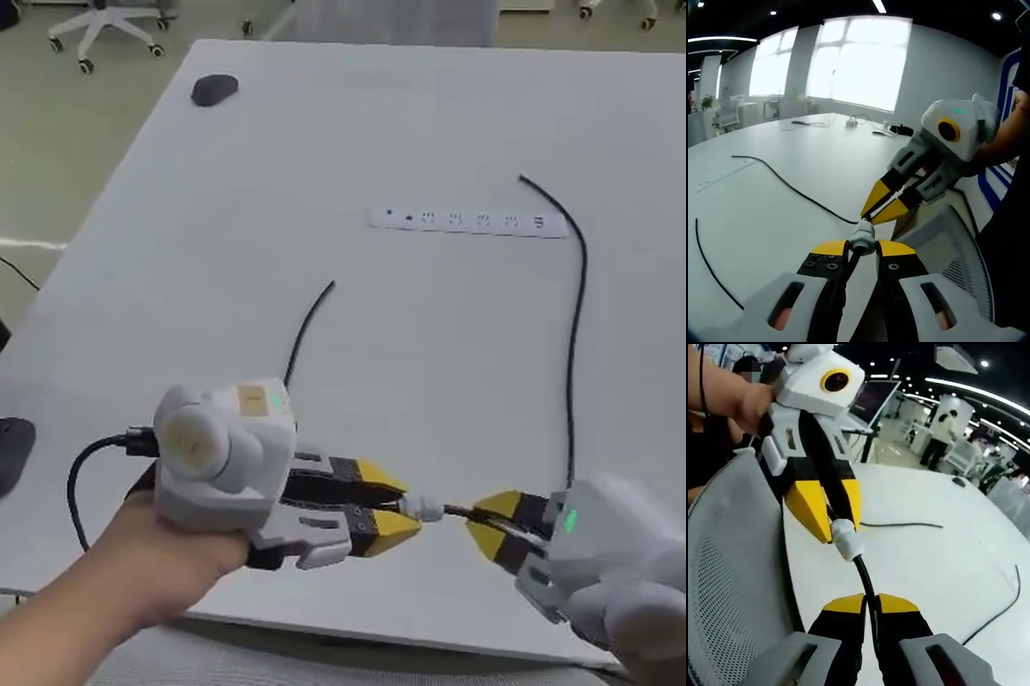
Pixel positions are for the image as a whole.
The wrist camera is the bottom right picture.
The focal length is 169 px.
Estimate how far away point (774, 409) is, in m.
0.112
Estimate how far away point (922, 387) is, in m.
4.466
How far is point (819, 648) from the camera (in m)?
0.044
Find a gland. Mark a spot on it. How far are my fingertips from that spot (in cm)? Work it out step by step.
Where the fingertips would meet: at (869, 589), depth ≈ 12.5 cm
Gland: at (845, 536), depth ≈ 12.0 cm
Forward = object depth - fingertip depth = 12.0 - 12.5 = -0.5 cm
Right of the fingertips ≈ -1.8 cm
Down from the fingertips ≈ -4.4 cm
Total distance = sqrt(forward^2 + right^2 + down^2) = sqrt((-0.5)^2 + (-1.8)^2 + (-4.4)^2) = 4.8 cm
